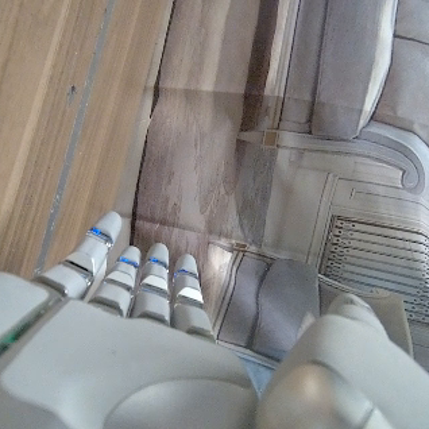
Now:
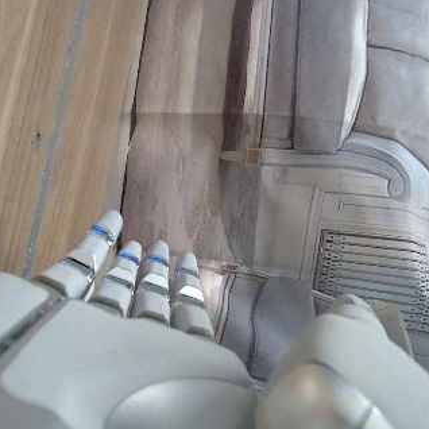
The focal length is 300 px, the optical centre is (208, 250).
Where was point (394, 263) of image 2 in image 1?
[401, 254]
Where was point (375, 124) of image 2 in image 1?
[395, 115]
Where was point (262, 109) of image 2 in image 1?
[283, 92]
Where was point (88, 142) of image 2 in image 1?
[113, 107]
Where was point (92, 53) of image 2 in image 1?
[124, 20]
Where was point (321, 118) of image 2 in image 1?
[341, 104]
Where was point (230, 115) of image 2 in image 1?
[250, 96]
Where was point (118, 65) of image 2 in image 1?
[145, 37]
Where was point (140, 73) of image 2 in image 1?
[166, 48]
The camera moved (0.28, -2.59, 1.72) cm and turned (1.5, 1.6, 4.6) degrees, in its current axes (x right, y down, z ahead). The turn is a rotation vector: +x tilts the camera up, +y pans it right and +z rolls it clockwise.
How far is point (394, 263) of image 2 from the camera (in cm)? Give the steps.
Match in image 1: (401, 254)
Lens distortion: small
Corrected for the turn = (401, 254) rotated by (-1.5, -1.6, -4.6) degrees = (389, 247)
Shift in y = 247 - 263 = -16 px
Pixels from centre = 247 - 250 = -3 px
Depth = (focal length * move down - pixels from centre * move ahead) / shift = (300 * (-2.59) - (-3) * 1.72) / (-16) = (-777 - (-5.16)) / (-16) = -771.84 / (-16) = 48.2 cm
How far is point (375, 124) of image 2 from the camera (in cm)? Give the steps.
Match in image 1: (395, 115)
Lens distortion: small, but non-square pixels can throw off triangulation
Depth ~ 50.0 cm
